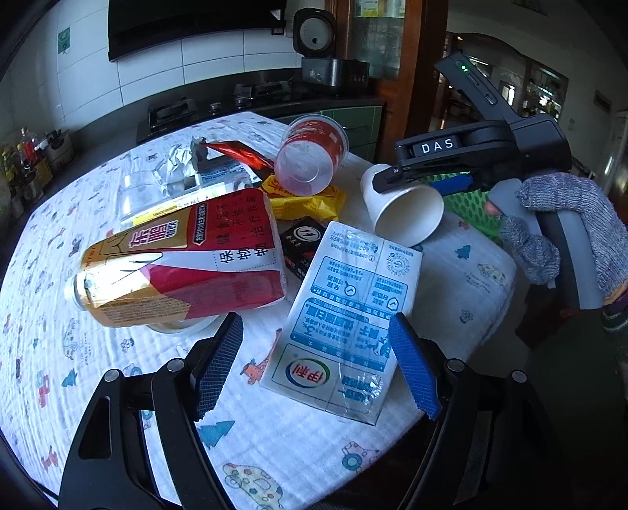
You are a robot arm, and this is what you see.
- Camera-wise, point (343, 76) or point (340, 342), which is closer? Answer in a sentence.
- I'd say point (340, 342).
- Which is further off, point (344, 200) or point (163, 268)? Answer in a sentence.
- That's point (344, 200).
- How far from the camera would you say point (230, 343) is? Tell me briefly.
- 9.7 centimeters from the camera.
- Looking at this photo, what's the depth of point (373, 148)? Tell me briefly.
- 123.6 centimeters or so.
- Looking at this photo, what's the depth of point (161, 334)? Tell me briefly.
- Around 17.2 centimeters.
- How far is point (344, 200) to point (373, 148)? Tell me briefly.
- Just about 112.5 centimeters.
- how far is point (161, 334) from point (230, 343) in real life
Answer in a sentence.
- That's roughly 12.7 centimeters.
